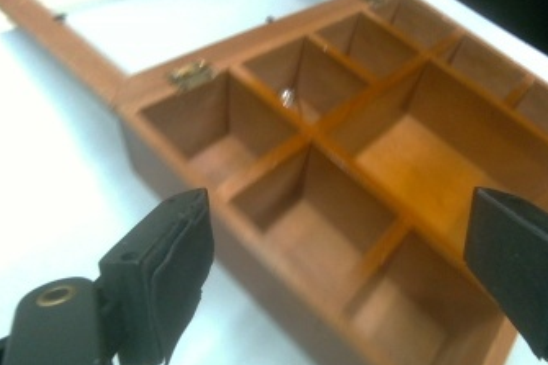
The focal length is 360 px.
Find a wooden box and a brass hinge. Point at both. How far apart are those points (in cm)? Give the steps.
Wooden box: pixel (341, 118), depth ≈ 19.5 cm
Brass hinge: pixel (195, 74), depth ≈ 18.7 cm
Gap across the image ≈ 8.1 cm
Depth gap = 19.5 − 18.7 = 0.8 cm
Straight-line distance = √(gap across the image² + depth gap²) = √(8.1² + 0.8²) = 8.1 cm
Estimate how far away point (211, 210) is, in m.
0.149
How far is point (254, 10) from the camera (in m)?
0.316
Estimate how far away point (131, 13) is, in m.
0.274
